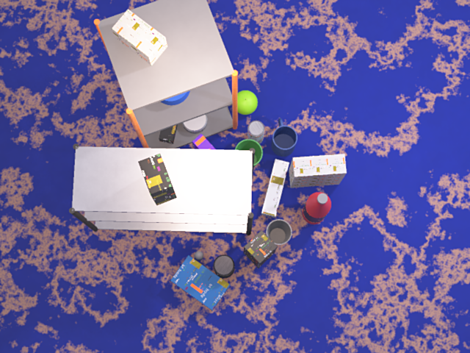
Compare the depth of the can at x=224, y=266 and the box at x=157, y=179; which is closer to the camera?
Options: the box | the can
the box
Would you say the spot at pixel x=255, y=159 or the spot at pixel x=206, y=40 is farther from the camera?
Options: the spot at pixel x=255, y=159 | the spot at pixel x=206, y=40
the spot at pixel x=255, y=159
closer one? the spot at pixel x=107, y=70 / the spot at pixel x=150, y=176
Options: the spot at pixel x=150, y=176 | the spot at pixel x=107, y=70
the spot at pixel x=150, y=176
